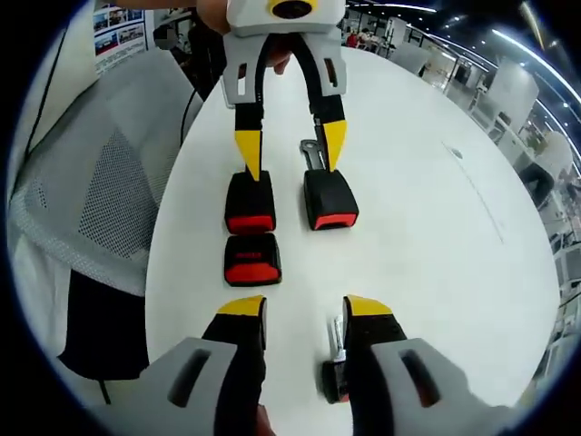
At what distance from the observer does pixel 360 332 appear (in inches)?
2.80

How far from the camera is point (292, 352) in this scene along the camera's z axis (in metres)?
0.140

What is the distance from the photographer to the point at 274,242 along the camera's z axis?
0.560 ft

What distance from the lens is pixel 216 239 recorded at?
0.636ft

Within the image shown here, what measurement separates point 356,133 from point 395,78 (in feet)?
1.876

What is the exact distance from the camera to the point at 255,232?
18.8 cm

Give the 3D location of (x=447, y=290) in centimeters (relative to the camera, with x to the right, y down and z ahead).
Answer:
(19.6, 9.3, 18.0)

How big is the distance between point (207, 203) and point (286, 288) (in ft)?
0.449

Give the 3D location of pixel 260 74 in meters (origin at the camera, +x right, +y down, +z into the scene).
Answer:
(-0.028, -0.113, 0.120)

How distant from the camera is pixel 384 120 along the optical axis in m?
0.354

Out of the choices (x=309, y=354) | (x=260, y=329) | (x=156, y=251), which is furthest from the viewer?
(x=156, y=251)

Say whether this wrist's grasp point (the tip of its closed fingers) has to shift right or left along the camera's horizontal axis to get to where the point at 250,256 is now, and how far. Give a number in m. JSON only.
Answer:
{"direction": "left", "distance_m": 0.043}

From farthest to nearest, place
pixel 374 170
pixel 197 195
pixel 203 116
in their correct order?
1. pixel 203 116
2. pixel 374 170
3. pixel 197 195

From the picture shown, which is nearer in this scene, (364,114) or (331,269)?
(331,269)

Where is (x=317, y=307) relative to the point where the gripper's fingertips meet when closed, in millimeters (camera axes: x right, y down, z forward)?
(16, 22, 41)

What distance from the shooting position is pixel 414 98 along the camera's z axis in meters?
0.464

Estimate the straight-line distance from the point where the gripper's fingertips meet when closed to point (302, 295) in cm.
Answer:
4.7

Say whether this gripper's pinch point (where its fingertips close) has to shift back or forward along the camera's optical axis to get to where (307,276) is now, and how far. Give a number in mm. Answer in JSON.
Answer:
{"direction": "forward", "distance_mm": 57}

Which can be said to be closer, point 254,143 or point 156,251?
point 254,143

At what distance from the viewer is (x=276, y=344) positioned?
0.143 metres

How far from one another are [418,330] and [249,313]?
0.613 feet

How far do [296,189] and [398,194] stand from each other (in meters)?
0.154

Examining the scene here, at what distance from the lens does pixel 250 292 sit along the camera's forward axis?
6.62 inches

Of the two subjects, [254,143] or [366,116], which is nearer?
[254,143]

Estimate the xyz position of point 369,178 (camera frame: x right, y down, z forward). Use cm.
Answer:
(10.7, -5.9, 26.5)

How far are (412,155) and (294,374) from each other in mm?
390
